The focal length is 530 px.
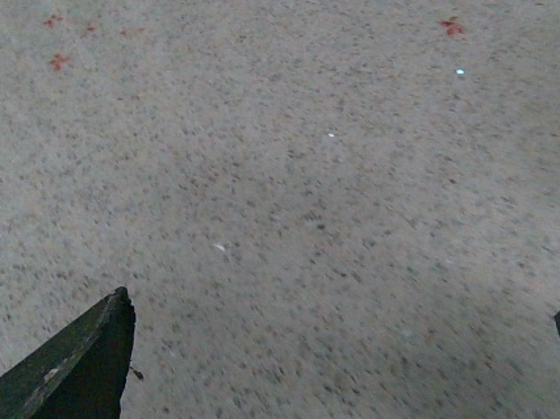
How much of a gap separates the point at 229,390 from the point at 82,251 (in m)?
0.105

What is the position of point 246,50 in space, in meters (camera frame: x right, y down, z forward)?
(-0.020, -0.098, 0.321)

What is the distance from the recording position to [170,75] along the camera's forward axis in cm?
32.2

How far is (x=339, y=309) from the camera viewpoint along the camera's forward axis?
0.696 feet

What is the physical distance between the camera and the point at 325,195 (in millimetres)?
246

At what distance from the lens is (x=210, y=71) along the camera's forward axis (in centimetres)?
31.6

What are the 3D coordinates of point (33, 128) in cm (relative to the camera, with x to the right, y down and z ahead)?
(-14.8, -4.9, 31.7)

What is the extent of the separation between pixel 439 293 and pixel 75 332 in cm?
15.6

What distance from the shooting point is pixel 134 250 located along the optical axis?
249 mm

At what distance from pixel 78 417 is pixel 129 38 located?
317mm

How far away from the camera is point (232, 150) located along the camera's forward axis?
27.5 centimetres

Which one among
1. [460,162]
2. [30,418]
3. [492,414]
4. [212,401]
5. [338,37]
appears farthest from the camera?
[338,37]

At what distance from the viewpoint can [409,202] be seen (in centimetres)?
23.5

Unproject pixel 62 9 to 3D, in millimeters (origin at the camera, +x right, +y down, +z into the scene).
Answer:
(-163, -150, 394)

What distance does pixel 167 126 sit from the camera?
295 mm

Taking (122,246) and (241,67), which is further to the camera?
(241,67)

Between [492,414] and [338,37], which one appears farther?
[338,37]

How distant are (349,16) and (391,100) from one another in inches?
3.21

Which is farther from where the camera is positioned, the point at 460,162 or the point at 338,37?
the point at 338,37

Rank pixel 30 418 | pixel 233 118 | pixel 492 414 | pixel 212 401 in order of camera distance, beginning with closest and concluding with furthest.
1. pixel 30 418
2. pixel 492 414
3. pixel 212 401
4. pixel 233 118

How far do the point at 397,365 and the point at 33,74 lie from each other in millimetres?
299

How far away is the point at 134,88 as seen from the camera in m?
0.321

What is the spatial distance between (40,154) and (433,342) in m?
0.236
